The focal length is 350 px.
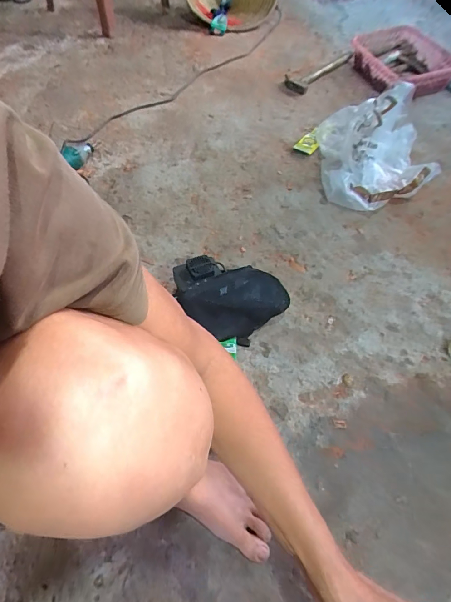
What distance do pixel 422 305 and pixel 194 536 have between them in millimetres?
544

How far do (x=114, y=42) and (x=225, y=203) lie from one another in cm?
81.9

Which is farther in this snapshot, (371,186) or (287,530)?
(371,186)

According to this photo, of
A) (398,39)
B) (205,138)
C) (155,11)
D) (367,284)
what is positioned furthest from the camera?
(155,11)

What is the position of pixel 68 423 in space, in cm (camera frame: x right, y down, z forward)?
(-5.3, 4.1, 11.8)

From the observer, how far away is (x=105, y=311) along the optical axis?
6.33 inches

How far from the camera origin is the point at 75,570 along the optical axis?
0.45 m

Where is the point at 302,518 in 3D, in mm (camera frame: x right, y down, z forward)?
(65, 184, 298)

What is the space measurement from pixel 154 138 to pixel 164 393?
0.98 metres

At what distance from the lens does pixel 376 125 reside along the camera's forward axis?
813 mm

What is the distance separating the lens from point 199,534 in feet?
1.53

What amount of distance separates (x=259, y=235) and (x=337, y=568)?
23.90 inches

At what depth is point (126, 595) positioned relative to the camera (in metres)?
0.43

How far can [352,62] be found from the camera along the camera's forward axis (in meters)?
1.12

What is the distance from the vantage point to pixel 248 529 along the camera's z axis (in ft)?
1.49

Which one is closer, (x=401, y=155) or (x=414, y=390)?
(x=414, y=390)

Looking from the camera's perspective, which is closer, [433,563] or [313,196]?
[433,563]

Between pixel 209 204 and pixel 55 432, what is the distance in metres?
0.77

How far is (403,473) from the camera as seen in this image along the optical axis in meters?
0.49

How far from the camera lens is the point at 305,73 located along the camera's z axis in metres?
1.15

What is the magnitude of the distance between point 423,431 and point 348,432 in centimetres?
10.7

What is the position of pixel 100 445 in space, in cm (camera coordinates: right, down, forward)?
(-4.3, 4.9, 12.0)

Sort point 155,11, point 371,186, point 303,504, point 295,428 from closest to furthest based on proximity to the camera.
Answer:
point 303,504
point 295,428
point 371,186
point 155,11
